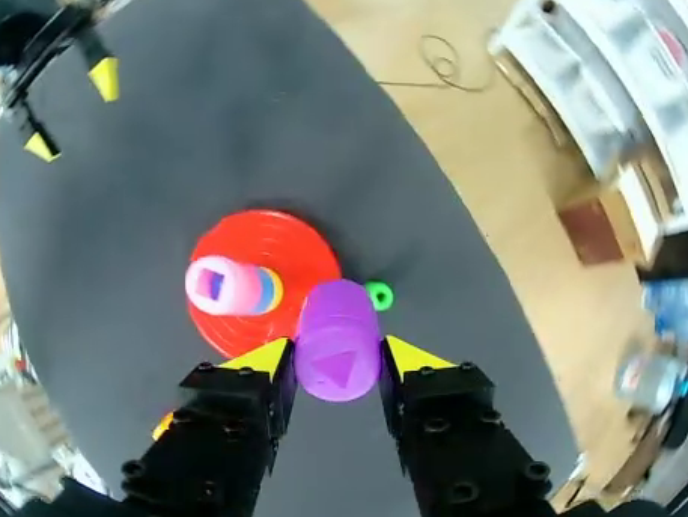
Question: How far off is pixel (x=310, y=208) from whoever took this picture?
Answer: About 34.9 cm

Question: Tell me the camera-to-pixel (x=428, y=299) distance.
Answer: About 35.5 cm

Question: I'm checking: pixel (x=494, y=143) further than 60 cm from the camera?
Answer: Yes

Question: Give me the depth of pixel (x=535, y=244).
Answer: About 113.5 cm

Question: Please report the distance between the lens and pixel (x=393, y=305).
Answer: About 35.1 cm

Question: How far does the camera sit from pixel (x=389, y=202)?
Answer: About 35.6 cm

